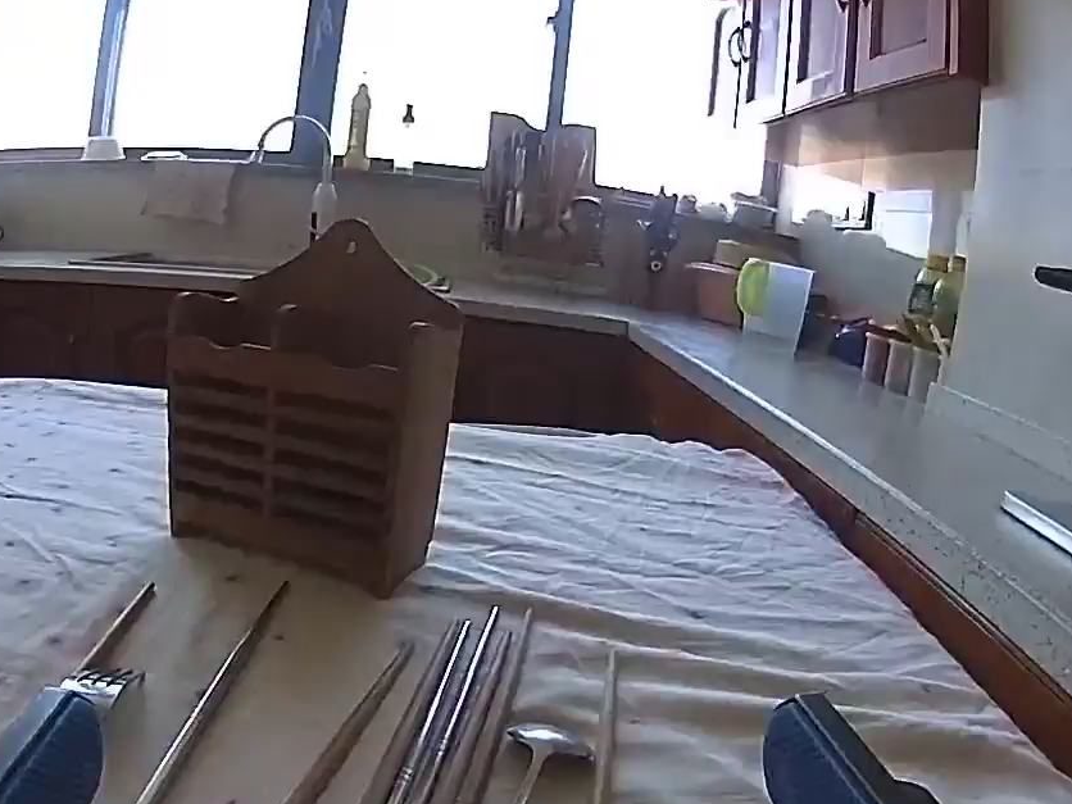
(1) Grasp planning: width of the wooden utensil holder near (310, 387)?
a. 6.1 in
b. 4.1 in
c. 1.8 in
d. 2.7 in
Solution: a. 6.1 in
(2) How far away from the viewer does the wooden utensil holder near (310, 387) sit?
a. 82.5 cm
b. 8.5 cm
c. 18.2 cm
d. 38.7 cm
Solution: d. 38.7 cm
